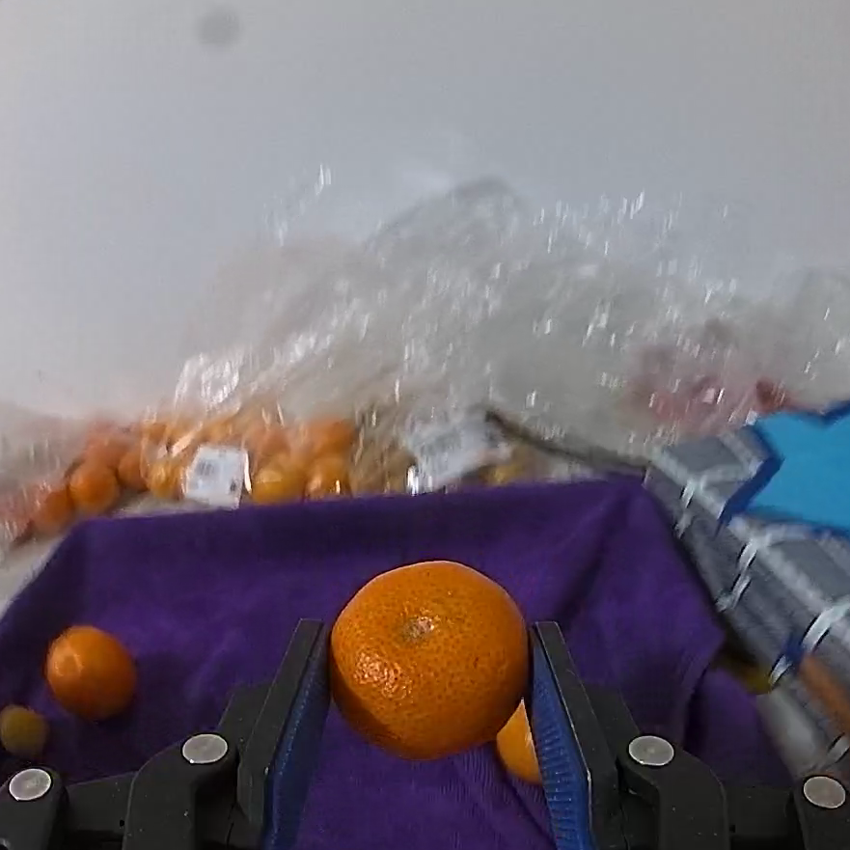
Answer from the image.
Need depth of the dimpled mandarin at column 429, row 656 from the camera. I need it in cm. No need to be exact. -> 10 centimetres
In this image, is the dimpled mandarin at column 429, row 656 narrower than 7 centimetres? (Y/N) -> Y
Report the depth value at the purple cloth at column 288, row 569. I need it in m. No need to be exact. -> 0.30 metres
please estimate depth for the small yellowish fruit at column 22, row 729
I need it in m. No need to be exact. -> 0.20 metres
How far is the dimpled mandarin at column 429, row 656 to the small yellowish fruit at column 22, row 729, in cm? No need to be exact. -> 22 centimetres
